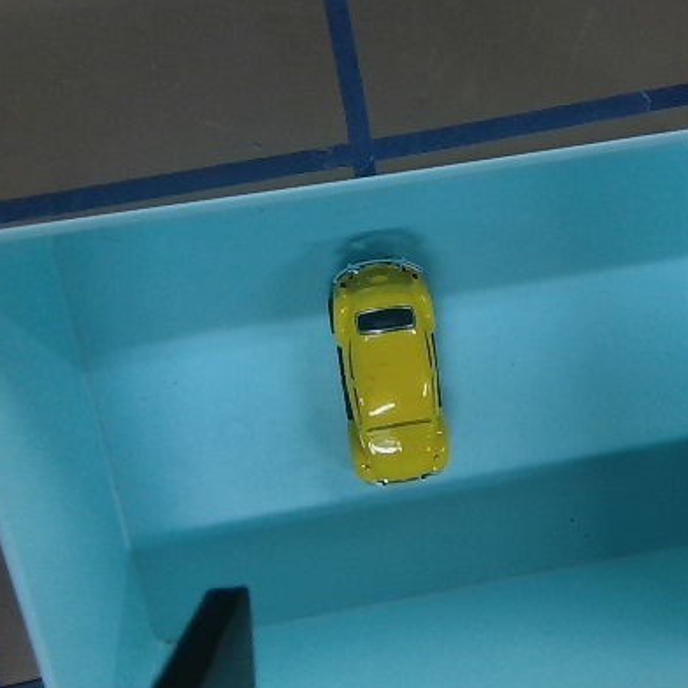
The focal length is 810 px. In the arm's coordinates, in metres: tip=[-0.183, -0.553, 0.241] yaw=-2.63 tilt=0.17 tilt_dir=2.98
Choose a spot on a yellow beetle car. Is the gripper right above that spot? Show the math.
Yellow beetle car: at (381, 308)
Going straight down, the gripper lands at: (401, 350)
Offset right in the image ≈ -0.008 m
Offset up in the image ≈ 0.018 m
Image right, in the arm's axes = (cos(yaw), sin(yaw)) = (cos(-2.63), sin(-2.63)) = (-0.872, -0.490)
Image up, in the arm's axes = (-sin(yaw), cos(yaw)) = (0.490, -0.872)
Move = offset right × image right + offset up × image up = -0.008 × (-0.872, -0.490) + 0.018 × (0.490, -0.872) = (0.016, -0.012) m
Goal = tip + move = (-0.183, -0.553) + (0.016, -0.012) = (-0.167, -0.565) m
Distance to move = √(0.016² + (-0.012)²) = 0.02000 m
Lined up (within 0.02 m)? 0.02000 ≥ 0.02, so no
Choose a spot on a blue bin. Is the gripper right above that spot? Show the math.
Blue bin: at (630, 288)
Going straight down, the gripper lands at: (401, 350)
Offset right in the image ≈ 0.117 m
Offset up in the image ≈ 0.018 m
Image right, in the arm's axes = (cos(yaw), sin(yaw)) = (cos(-2.63), sin(-2.63)) = (-0.872, -0.490)
Image up, in the arm's axes = (-sin(yaw), cos(yaw)) = (0.490, -0.872)
Move = offset right × image right + offset up × image up = 0.117 × (-0.872, -0.490) + 0.018 × (0.490, -0.872) = (-0.093, -0.073) m
Goal = tip + move = (-0.183, -0.553) + (-0.093, -0.073) = (-0.276, -0.626) m
Distance to move = √((-0.093)² + (-0.073)²) = 0.118 m
Lined up (within 0.02 m)? 0.118 ≥ 0.02, so no
